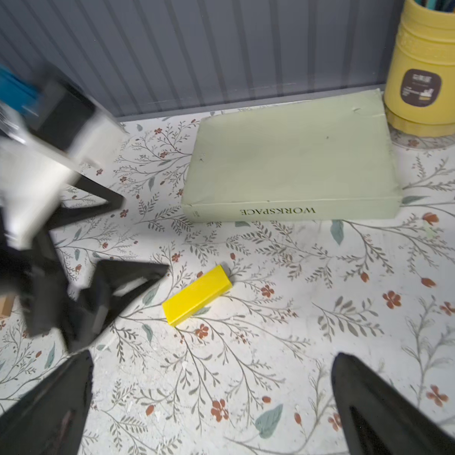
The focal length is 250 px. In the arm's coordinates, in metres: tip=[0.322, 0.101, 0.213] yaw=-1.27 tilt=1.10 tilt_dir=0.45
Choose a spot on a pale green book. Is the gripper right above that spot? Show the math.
Pale green book: at (291, 157)
Where the gripper would land: (271, 399)
Offset right in the image ≈ 0.060 m
Offset up in the image ≈ 0.256 m
Image right, in the arm's axes = (cos(yaw), sin(yaw)) = (cos(-1.27), sin(-1.27)) = (0.296, -0.955)
Image up, in the arm's axes = (-sin(yaw), cos(yaw)) = (0.955, 0.296)
Move = offset right · image right + offset up · image up = 0.060 · (0.296, -0.955) + 0.256 · (0.955, 0.296) = (0.262, 0.018) m
Target = tip + move = (0.322, 0.101) + (0.262, 0.018) = (0.584, 0.119) m
Distance to move = √(0.262² + 0.018²) = 0.263 m
Lined up (within 0.02 m)? 0.263 ≥ 0.02, so no
